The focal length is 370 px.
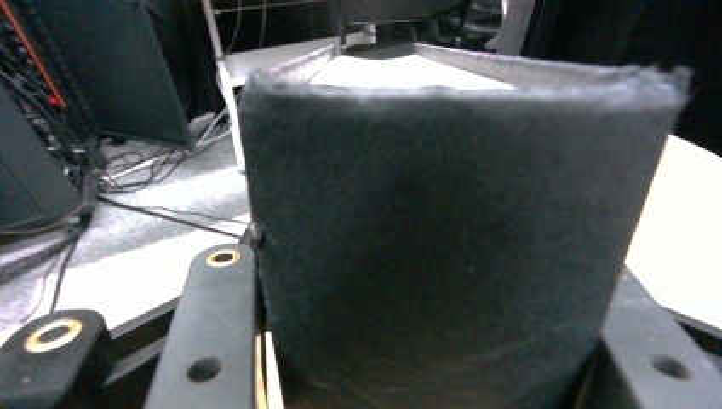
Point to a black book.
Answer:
[452,230]

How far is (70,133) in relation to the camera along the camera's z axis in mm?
1471

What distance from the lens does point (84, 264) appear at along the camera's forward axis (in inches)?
48.32

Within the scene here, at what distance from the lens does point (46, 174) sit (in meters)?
1.209

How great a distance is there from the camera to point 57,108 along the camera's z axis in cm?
150.3

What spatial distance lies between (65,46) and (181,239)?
891mm

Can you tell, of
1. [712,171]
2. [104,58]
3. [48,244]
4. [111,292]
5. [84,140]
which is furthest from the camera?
[84,140]

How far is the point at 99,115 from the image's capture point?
1.613 meters

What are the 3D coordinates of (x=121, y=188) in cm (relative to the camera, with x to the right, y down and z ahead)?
(-100.4, -7.0, 154.2)

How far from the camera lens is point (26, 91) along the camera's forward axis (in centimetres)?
131.3

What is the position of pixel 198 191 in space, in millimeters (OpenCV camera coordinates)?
(-671, -55, 1523)

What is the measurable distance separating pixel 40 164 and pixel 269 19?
3.610 feet

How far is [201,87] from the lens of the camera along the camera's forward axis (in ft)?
5.737

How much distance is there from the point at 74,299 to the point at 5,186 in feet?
1.370

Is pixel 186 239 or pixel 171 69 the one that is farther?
pixel 171 69

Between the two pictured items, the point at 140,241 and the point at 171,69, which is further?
the point at 171,69

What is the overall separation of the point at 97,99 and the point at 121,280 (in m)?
0.861

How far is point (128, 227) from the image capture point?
1.362 metres
